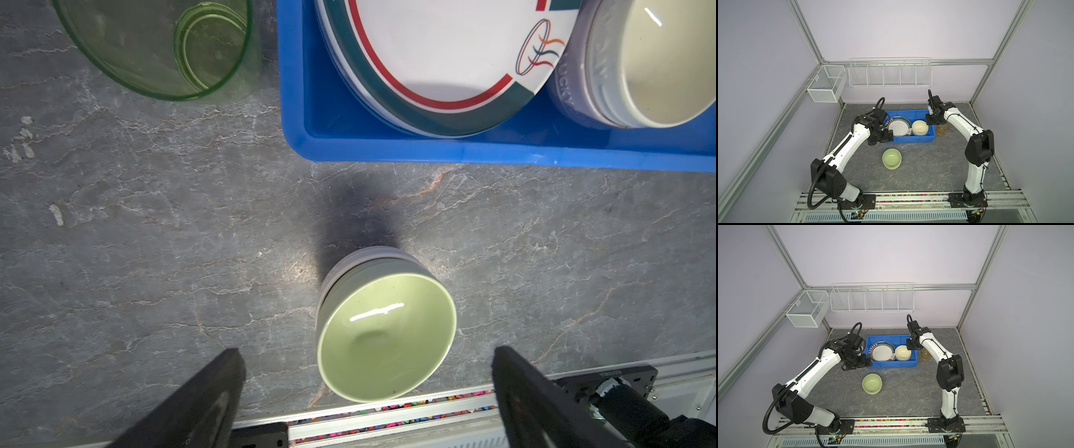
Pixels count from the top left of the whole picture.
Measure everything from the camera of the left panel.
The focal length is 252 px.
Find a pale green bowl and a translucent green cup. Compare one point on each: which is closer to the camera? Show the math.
Pale green bowl: at (383, 337), depth ≈ 25.0 cm
Translucent green cup: at (162, 47), depth ≈ 19.3 cm
Comparison: 19.3 < 25.0
Closer: translucent green cup
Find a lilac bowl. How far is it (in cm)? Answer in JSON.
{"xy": [573, 77], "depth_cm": 19.7}
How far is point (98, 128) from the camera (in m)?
0.20
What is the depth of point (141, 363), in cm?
25.7
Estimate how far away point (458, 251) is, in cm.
29.3
